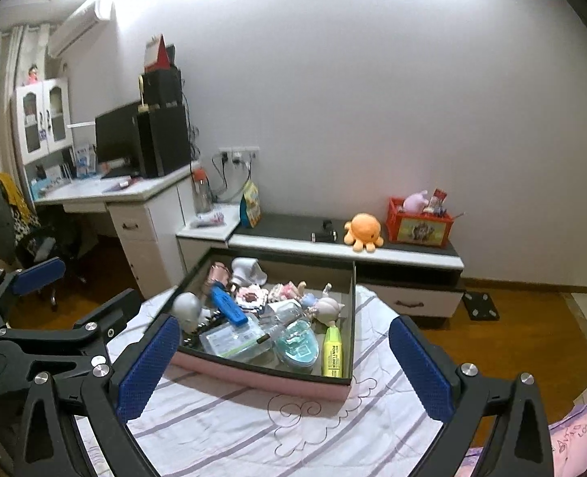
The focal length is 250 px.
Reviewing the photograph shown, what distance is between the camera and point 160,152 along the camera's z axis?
1076 millimetres

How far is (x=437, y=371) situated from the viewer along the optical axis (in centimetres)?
7.2

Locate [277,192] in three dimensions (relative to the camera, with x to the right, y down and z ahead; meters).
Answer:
(-0.091, -0.260, 1.406)

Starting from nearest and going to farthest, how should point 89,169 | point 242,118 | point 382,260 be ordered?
point 382,260 < point 242,118 < point 89,169

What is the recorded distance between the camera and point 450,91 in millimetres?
942

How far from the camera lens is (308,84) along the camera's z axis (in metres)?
1.089

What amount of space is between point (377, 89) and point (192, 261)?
132.0cm

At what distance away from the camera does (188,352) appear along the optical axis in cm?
26.9

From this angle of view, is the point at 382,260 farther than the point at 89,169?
No

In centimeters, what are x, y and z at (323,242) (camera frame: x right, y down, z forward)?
(14.0, 1.9, 116.7)

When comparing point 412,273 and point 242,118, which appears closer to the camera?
point 412,273

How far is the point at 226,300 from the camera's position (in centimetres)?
36.1

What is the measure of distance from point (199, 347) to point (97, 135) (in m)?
1.755

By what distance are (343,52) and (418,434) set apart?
1.389 meters

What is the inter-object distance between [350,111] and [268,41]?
57.1 cm

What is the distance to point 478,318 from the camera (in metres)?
1.155

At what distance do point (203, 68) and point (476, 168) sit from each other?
1.632 metres

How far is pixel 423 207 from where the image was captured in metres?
1.118

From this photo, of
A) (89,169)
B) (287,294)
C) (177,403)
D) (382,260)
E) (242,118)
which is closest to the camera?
(177,403)

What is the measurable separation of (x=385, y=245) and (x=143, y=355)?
117.8 cm

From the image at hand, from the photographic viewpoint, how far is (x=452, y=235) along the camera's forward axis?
4.301 feet

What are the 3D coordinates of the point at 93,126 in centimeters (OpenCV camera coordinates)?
(-160.5, -93.7, 139.6)
